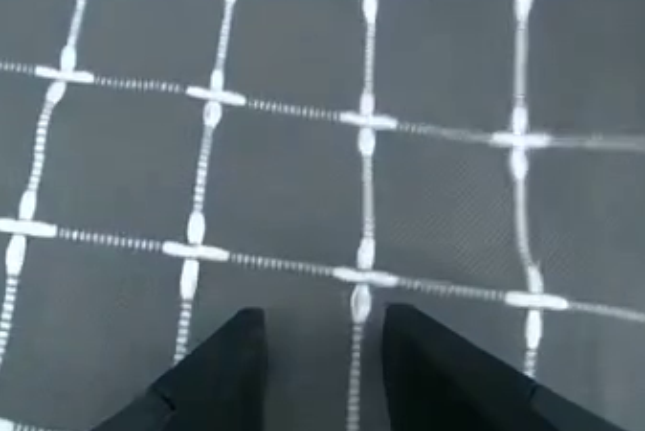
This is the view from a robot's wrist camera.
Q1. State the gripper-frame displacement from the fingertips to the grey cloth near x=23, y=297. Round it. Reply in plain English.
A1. The move that takes the tool tip to the grey cloth, in its own frame, is 5 cm to the left, 1 cm up and 0 cm forward.

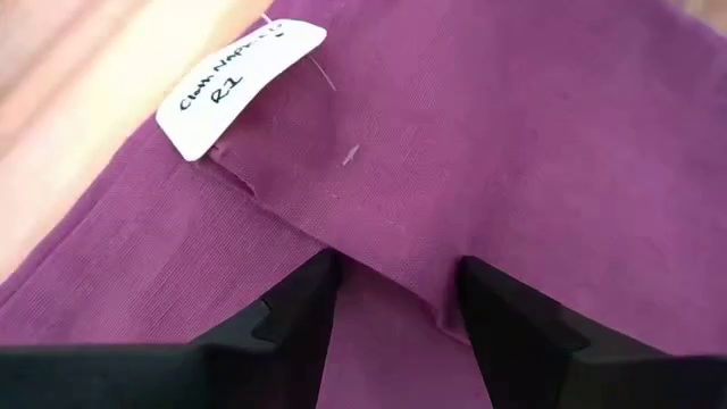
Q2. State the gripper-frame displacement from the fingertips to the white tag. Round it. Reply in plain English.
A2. The move that takes the tool tip to the white tag, in its own frame, is 5 cm to the left, 5 cm up and 2 cm forward.

